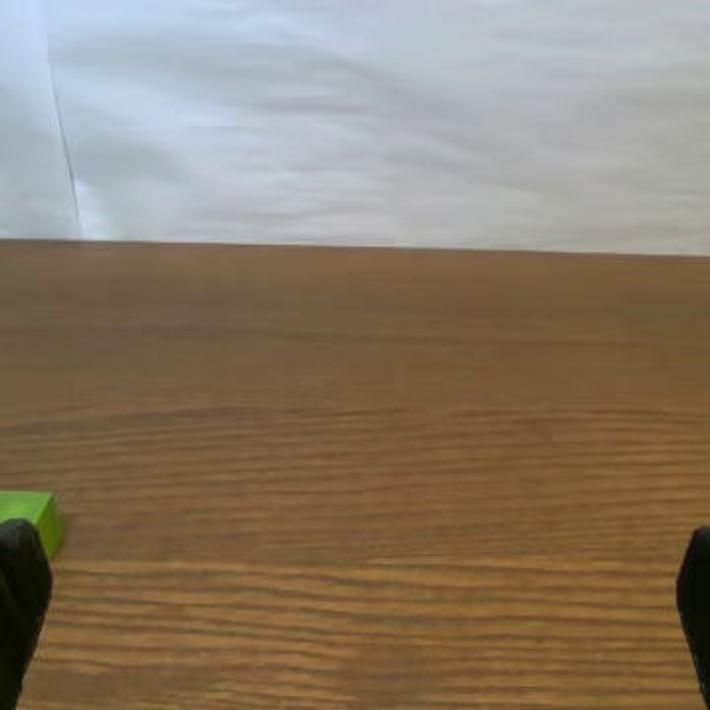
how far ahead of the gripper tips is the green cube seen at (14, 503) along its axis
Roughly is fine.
about 16 centimeters
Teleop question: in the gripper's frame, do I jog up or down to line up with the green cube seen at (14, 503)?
down
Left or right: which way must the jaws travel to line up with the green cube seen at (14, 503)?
left
